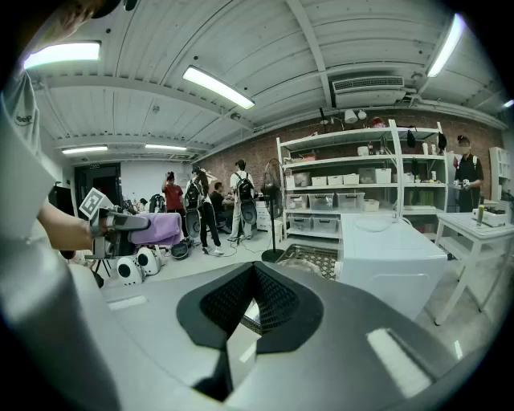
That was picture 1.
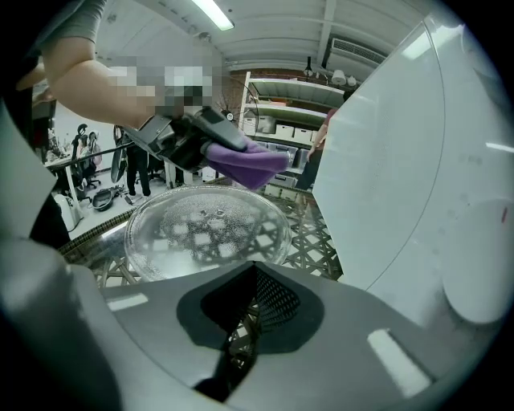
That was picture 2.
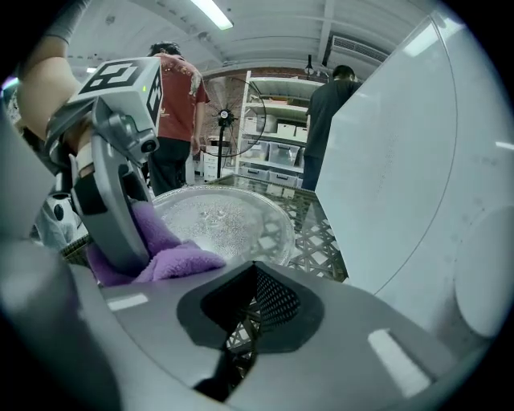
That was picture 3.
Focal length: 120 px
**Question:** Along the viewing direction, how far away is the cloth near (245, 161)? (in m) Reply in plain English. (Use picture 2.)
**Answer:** Looks like 0.16 m.

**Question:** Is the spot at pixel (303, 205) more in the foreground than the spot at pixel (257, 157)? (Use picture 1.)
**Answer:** yes

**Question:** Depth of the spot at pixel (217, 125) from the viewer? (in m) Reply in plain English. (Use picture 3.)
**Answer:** Its depth is about 1.04 m.

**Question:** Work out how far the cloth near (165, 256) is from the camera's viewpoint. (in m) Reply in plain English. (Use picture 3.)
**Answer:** It's about 0.07 m away.

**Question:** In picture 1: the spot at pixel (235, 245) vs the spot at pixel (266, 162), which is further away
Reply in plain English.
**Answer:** Probably the spot at pixel (266, 162).

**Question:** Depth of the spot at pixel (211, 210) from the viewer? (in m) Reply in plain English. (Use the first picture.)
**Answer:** 2.05 m or so.

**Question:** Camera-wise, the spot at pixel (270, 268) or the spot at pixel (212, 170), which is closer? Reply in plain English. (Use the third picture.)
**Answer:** The spot at pixel (270, 268) is closer.

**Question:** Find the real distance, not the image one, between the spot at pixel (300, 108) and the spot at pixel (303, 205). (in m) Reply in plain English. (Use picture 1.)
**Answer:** Looks like 2.27 m.

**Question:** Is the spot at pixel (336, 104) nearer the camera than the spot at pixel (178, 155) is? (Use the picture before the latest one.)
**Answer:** no

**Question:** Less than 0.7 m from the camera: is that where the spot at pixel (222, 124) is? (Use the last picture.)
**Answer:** no

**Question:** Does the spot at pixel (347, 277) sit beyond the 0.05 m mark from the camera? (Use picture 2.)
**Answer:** yes

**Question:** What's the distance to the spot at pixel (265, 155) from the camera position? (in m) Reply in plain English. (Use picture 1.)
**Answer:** The depth is 3.02 m.

